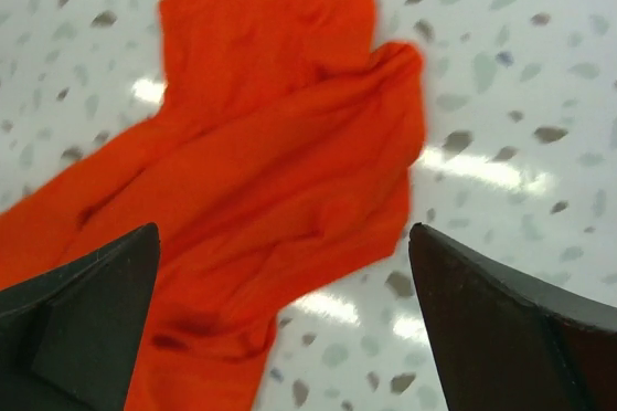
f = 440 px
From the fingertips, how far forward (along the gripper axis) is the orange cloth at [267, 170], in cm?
Close to 11.4 centimetres.
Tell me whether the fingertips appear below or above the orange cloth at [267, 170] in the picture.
The fingertips appear below the orange cloth at [267, 170] in the picture.
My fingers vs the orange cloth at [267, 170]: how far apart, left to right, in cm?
1.2 centimetres left, roughly.
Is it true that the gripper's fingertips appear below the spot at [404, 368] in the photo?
No.
